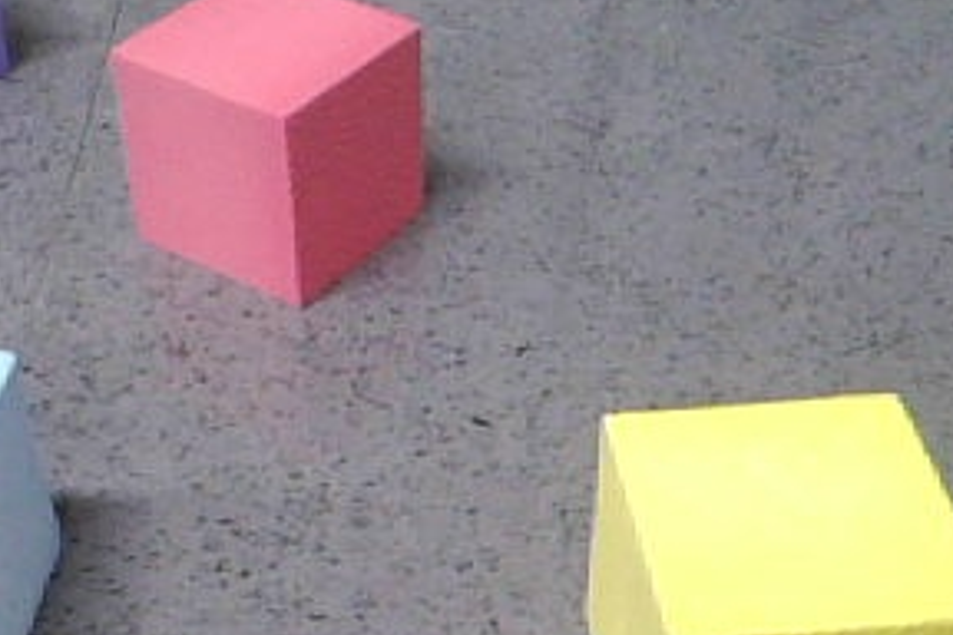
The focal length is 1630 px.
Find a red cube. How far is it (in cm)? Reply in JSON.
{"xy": [272, 97], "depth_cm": 42.0}
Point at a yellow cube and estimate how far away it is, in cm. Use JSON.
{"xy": [795, 610], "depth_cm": 28.5}
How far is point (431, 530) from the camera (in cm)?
38.7
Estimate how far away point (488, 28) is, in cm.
56.7
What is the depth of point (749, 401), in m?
0.419
